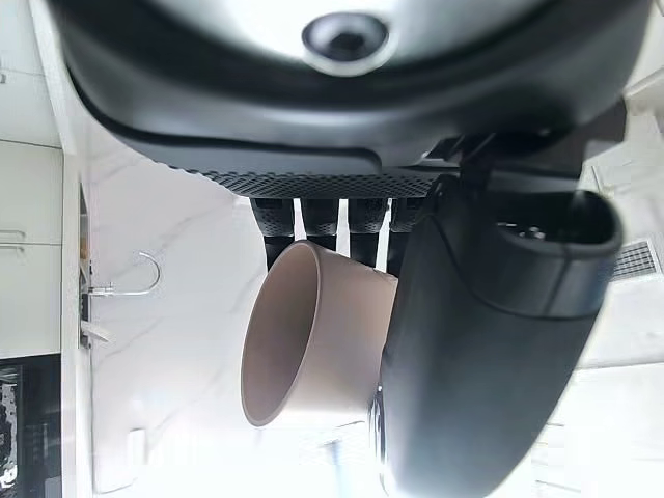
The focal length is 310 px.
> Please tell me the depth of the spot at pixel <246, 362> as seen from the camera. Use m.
0.140 m
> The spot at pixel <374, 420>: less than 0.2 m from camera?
yes
